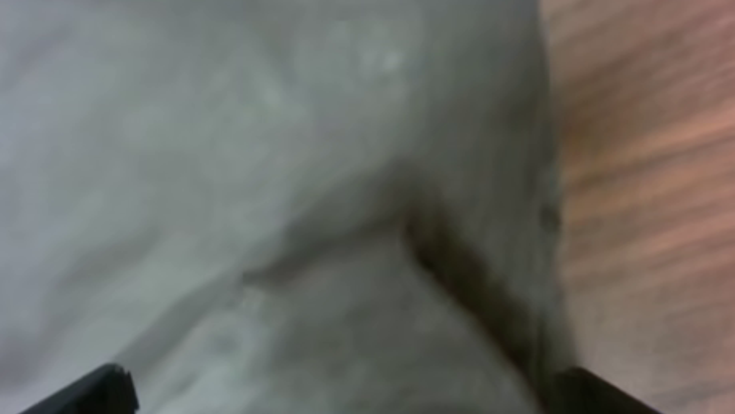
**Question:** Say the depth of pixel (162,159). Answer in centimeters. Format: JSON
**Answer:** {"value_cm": 17.2}

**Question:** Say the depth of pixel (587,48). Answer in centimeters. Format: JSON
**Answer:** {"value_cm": 14.0}

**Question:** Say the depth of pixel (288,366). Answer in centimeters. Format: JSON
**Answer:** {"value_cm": 18.0}

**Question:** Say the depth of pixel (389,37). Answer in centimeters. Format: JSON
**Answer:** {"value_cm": 14.9}

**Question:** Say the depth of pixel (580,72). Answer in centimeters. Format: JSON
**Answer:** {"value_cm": 14.2}

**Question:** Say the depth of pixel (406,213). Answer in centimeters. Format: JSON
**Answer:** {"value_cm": 16.0}

